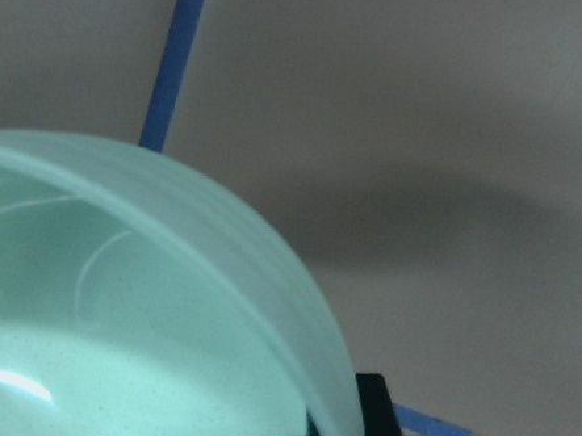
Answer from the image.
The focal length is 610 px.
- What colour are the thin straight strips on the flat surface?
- Blue
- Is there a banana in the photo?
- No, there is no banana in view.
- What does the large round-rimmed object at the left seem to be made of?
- Smooth plastic or ceramic
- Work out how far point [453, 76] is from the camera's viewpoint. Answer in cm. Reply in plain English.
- Looks like 22.7 centimetres.
